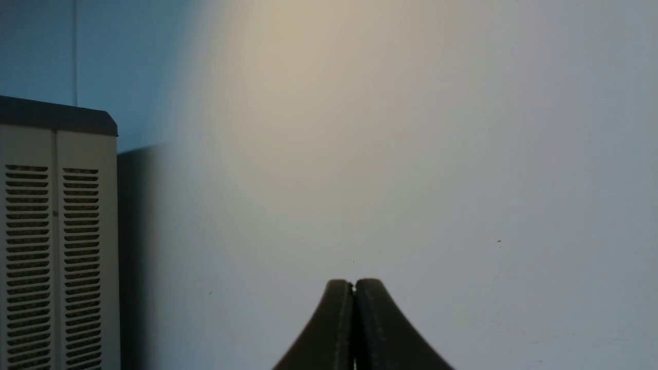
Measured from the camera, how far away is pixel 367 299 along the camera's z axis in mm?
101

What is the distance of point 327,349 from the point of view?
0.265 ft

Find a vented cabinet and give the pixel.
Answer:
(52,242)

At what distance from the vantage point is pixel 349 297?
0.338 feet
